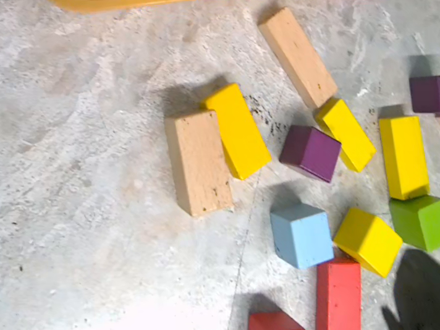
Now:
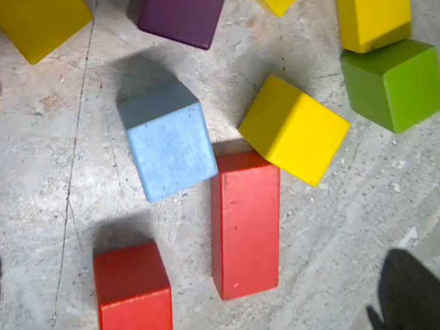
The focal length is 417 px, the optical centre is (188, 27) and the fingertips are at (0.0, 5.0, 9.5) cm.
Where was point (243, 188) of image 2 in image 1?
[340, 277]
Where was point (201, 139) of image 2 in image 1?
[326, 234]
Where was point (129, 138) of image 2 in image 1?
[288, 228]
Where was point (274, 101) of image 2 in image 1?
[358, 220]
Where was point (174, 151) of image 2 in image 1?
[313, 238]
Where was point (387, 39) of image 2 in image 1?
[416, 193]
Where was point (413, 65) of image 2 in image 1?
[435, 208]
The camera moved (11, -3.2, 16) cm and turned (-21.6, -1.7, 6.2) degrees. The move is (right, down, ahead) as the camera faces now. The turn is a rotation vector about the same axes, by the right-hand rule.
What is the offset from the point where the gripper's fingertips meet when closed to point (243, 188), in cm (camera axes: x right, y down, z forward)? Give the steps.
Match in image 1: (340, 277)
Lens distortion: small, but non-square pixels can throw off triangulation
Depth by eye ≈ 18.8 cm
Right of the camera ≈ 2.5 cm
Down from the camera ≈ 6.8 cm
From the fingertips = (right, down, depth) − fingertips = (2.5, 6.8, 18.8) − (0.0, 5.0, 9.5) = (2.5, 1.8, 9.3) cm
If I closed now, would that point be between the fingertips? no
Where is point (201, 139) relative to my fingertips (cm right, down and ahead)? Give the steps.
Match in image 1: (326, 234)
Lens distortion: small
Without the rotation = (326, 234) rotated by (21.6, 1.7, -6.2) degrees = (338, 49)
Disparity in x = 338 − 201 = 137 px
Pixels from centre = 338 − 188 = 150 px
Depth = (focal length × move right − pixels from centre × move ahead) / disparity = (417 × 11 − 150 × 16) / 137 = (4587 − 2400) / 137 = 2187 / 137 = 16.0 cm
Right of the camera ≈ 0.5 cm
Down from the camera ≈ 4.0 cm
From the fingertips = (right, down, depth) − fingertips = (0.5, 4.0, 16.0) − (0.0, 5.0, 9.5) = (0.5, -1.0, 6.5) cm
If I closed now, would that point be between the fingertips? no
